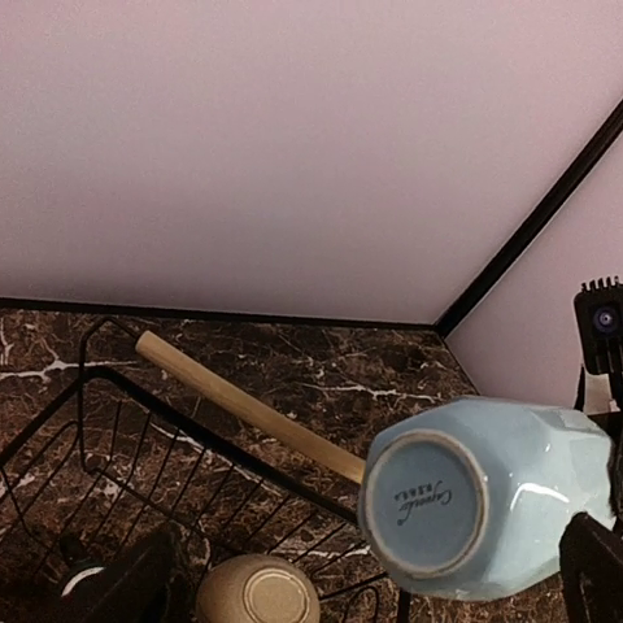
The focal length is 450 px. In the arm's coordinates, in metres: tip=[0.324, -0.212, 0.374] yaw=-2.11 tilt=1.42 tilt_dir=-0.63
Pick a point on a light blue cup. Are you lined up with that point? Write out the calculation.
Light blue cup: pixel (475, 483)
Spot straight below the gripper: below the image
Gap right in the image ≈ 0.037 m
Gap up in the image ≈ 0.030 m
Image right, in the arm's axes = (cos(yaw), sin(yaw)) = (cos(-2.11), sin(-2.11)) = (-0.513, -0.858)
Image up, in the arm's axes = (-sin(yaw), cos(yaw)) = (0.858, -0.513)
Move = gap right * image right + gap up * image up = 0.037 * (-0.513, -0.858) + 0.030 * (0.858, -0.513) = (0.007, -0.047) m
New position = tip + move = (0.324, -0.212) + (0.007, -0.047) = (0.331, -0.259) m
Length of the move = sqrt(0.007^2 + (-0.047)^2) = 0.048 m
Lined up (within 0.02 m)? 0.048 >= 0.02, so no
